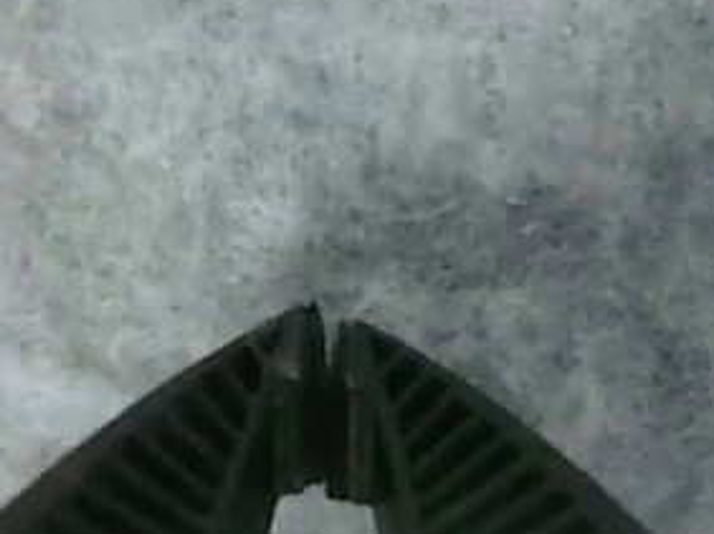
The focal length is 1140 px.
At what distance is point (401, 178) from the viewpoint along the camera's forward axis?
127mm

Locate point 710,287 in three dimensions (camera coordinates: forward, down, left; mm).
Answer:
(128, 2, -40)

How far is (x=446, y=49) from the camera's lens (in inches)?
4.90

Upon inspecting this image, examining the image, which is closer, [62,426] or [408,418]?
[408,418]

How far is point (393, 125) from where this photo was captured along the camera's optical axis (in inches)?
4.96

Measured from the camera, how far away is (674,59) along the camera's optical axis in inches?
4.89

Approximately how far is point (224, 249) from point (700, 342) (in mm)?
55

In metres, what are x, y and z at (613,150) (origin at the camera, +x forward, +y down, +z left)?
(0.126, -0.013, -0.029)

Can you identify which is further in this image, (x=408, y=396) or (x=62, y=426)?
(x=62, y=426)

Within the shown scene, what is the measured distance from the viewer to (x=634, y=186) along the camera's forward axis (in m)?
0.13

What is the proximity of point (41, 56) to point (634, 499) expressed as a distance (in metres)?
0.08

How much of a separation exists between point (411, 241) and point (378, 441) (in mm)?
28

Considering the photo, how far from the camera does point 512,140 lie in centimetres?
12.6

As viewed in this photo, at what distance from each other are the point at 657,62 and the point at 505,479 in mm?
52

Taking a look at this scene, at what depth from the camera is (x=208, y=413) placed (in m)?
0.11

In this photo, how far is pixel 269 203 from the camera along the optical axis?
128 millimetres

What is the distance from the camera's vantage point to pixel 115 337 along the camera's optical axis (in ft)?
0.43

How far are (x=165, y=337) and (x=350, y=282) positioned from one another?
0.071 ft

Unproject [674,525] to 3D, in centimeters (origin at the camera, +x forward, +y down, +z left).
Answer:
(13.3, 3.0, -3.7)

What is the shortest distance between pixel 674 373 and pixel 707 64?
0.04 m
